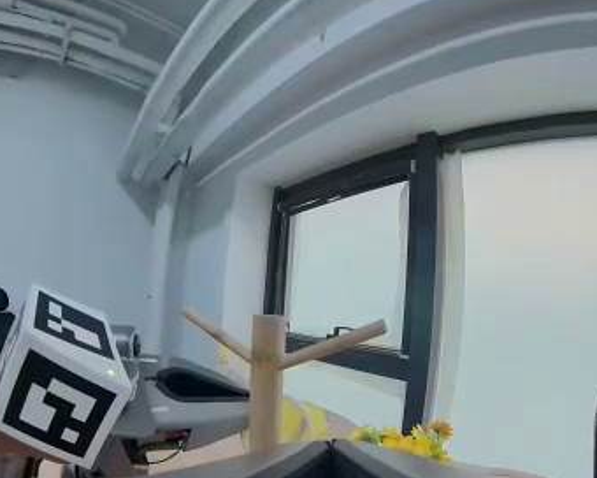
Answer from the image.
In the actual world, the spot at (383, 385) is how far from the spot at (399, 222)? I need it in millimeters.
659 millimeters
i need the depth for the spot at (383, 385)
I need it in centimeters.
88.0 centimeters
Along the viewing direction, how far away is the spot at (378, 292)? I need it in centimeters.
103.9 centimeters
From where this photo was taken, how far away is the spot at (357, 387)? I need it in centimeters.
96.6 centimeters
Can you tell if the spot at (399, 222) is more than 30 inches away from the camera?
yes
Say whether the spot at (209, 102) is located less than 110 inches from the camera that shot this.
yes
